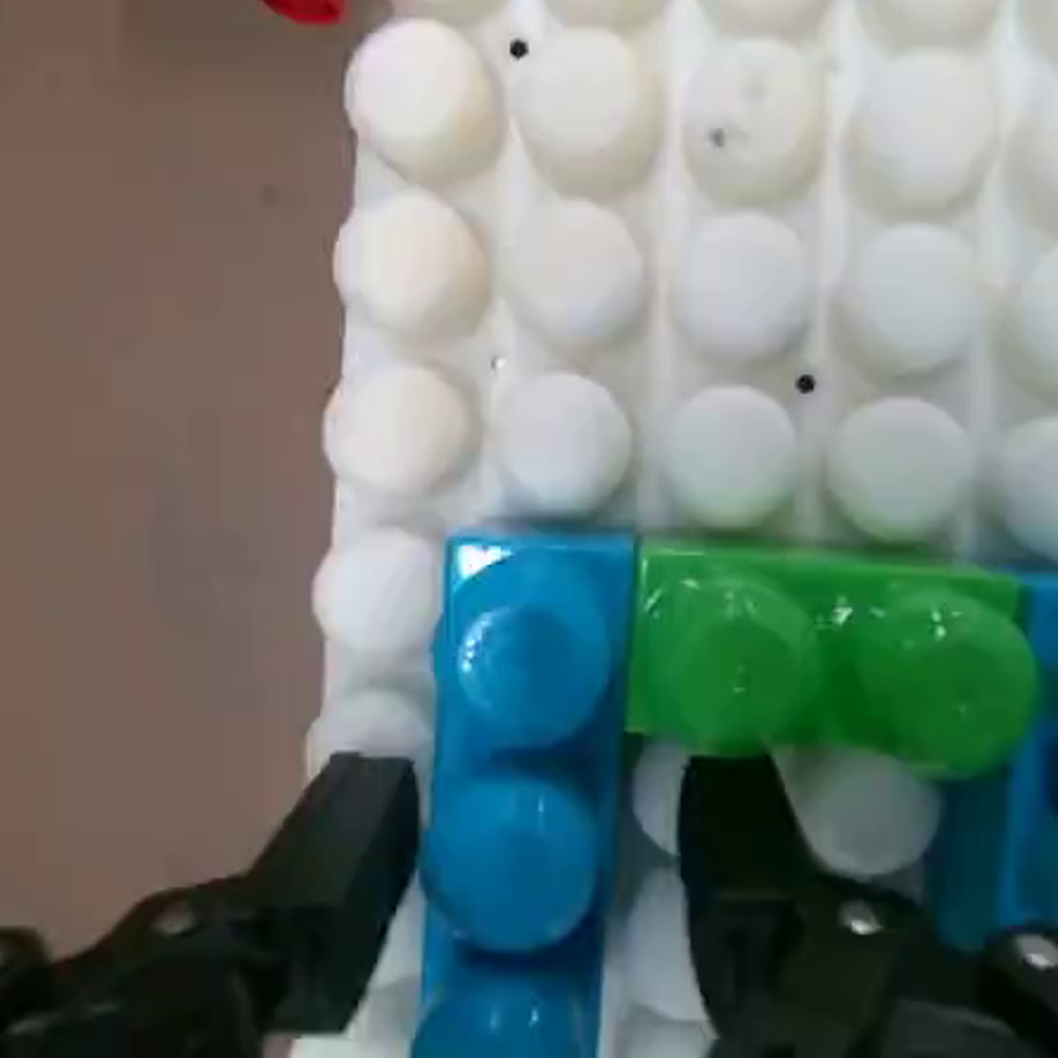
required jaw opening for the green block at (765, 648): 2.9 centimeters
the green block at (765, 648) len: 5.9 centimeters
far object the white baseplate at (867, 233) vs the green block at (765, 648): the white baseplate
